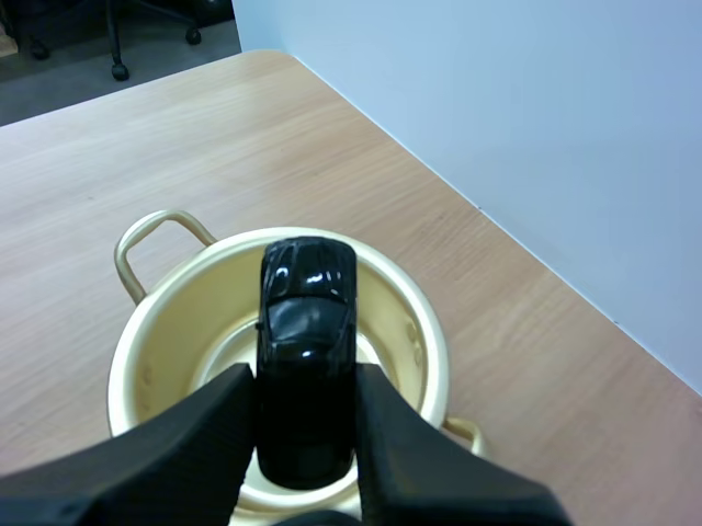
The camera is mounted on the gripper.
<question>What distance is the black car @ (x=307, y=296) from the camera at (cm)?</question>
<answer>11.6 cm.</answer>
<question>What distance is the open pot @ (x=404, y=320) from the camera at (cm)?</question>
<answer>22.7 cm.</answer>
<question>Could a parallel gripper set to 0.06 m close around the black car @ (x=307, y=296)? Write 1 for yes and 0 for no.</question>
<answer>1</answer>
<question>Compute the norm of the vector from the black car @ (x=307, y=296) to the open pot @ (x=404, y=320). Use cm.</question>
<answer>12.0 cm.</answer>
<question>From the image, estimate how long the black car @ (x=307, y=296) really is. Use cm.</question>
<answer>7.0 cm.</answer>
